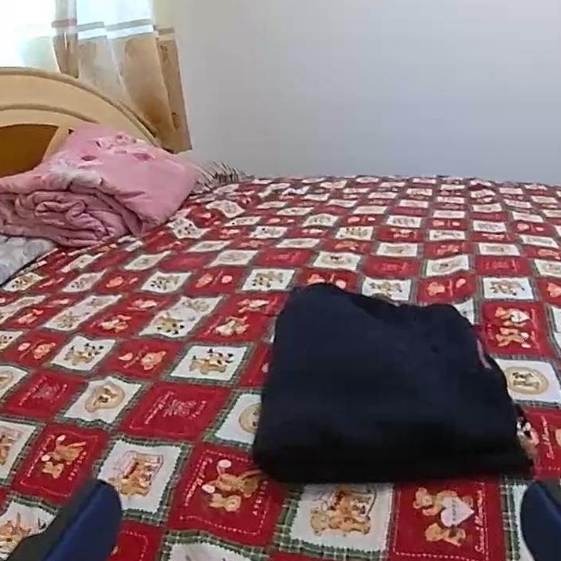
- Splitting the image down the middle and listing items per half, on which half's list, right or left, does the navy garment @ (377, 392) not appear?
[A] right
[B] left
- [B] left
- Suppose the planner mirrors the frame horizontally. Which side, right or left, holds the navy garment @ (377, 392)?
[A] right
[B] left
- [B] left
